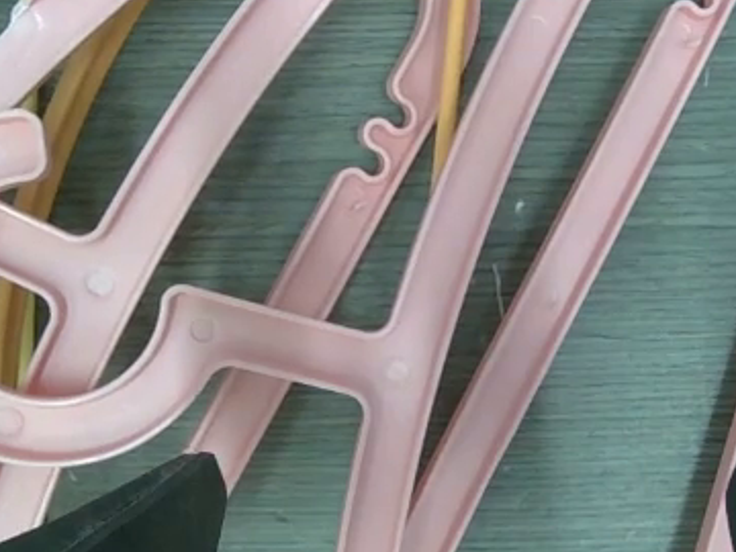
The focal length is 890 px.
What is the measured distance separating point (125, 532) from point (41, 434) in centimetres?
10.1

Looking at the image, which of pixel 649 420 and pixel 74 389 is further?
pixel 649 420

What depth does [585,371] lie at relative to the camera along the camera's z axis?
24.0 cm

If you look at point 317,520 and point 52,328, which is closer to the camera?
point 52,328

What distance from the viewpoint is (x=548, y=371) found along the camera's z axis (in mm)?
242

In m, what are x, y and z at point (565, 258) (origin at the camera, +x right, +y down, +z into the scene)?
(0.053, -0.005, 0.233)

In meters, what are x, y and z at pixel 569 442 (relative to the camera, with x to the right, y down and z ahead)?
(0.056, 0.046, 0.239)

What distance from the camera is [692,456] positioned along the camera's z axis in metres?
0.23

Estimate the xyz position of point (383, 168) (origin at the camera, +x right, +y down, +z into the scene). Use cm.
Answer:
(0.5, -2.9, 24.6)

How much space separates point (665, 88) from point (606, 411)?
0.09 meters

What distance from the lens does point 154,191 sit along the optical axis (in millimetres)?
219

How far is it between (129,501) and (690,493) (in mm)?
170

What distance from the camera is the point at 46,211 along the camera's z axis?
256mm

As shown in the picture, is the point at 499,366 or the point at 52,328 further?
the point at 499,366

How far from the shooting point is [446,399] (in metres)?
0.24

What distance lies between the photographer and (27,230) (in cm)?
21.2

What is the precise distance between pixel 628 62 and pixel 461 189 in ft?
0.20

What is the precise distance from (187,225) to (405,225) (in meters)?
0.06

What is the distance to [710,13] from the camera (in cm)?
23.7

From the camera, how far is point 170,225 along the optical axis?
8.67 inches

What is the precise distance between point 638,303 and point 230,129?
0.12 m
